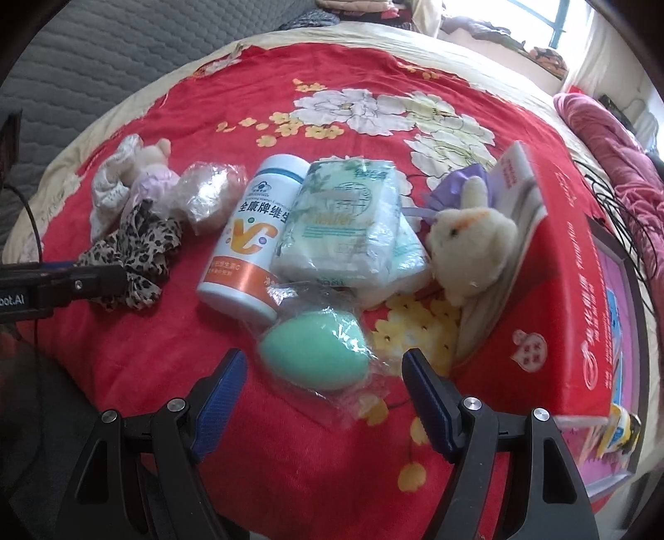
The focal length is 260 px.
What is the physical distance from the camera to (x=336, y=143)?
9.07 inches

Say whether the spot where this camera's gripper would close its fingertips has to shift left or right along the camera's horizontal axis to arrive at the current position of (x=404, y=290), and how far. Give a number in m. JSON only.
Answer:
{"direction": "right", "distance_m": 0.044}

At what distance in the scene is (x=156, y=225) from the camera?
145mm

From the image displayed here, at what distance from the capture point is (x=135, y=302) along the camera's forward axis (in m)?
0.137

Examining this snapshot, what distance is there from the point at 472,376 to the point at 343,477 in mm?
85

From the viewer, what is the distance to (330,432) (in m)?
0.117

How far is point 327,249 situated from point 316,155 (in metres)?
0.144

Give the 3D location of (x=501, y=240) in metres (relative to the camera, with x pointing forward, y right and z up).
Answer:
(0.102, 0.084, 0.021)

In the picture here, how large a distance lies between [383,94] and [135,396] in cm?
46.4

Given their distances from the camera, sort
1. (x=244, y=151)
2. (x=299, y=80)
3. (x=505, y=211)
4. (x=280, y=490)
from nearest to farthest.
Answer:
(x=280, y=490)
(x=505, y=211)
(x=244, y=151)
(x=299, y=80)

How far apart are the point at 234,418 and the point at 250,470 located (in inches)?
1.21

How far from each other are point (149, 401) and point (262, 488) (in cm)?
8.6

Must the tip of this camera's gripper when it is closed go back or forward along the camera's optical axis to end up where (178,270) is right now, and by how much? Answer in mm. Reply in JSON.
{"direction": "forward", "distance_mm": 30}

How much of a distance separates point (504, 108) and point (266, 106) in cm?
46.8

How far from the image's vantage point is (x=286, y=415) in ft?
0.396

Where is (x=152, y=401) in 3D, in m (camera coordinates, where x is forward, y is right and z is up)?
(0.120, -0.108, -0.073)

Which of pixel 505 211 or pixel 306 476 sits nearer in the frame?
pixel 306 476

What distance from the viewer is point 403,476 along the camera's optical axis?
0.336ft

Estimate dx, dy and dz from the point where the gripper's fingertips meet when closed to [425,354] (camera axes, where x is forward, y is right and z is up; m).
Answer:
(0.016, 0.059, -0.006)

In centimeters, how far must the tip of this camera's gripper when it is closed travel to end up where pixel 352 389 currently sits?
2.4

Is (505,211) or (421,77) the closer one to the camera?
(505,211)

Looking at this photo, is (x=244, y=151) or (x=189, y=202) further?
(x=244, y=151)

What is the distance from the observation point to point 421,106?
0.295m

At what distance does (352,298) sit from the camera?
12.9 cm

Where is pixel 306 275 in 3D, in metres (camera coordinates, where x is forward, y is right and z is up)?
(0.124, -0.010, 0.004)

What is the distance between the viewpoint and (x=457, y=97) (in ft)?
1.080

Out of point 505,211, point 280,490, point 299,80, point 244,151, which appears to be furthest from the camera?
point 299,80
